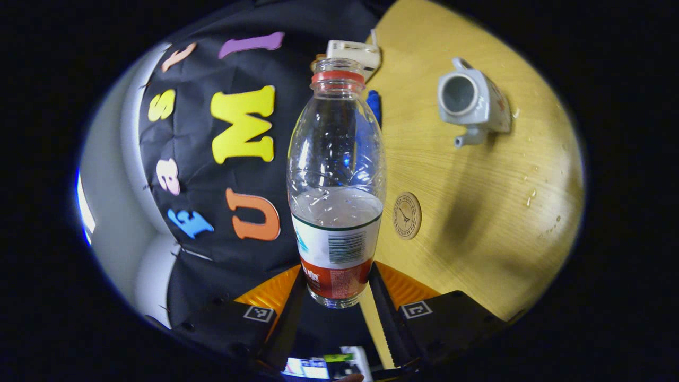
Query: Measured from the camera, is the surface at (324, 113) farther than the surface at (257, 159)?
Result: No.
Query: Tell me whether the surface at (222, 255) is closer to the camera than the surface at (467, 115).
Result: No.
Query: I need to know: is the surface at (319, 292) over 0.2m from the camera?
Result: No.
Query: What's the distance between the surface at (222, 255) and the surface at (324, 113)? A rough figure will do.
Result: 1.02m.
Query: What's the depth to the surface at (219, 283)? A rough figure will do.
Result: 0.71m.
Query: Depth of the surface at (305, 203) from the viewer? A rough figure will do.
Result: 0.09m.
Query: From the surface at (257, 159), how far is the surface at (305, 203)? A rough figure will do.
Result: 0.60m.
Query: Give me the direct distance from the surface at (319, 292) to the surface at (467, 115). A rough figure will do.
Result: 0.20m.
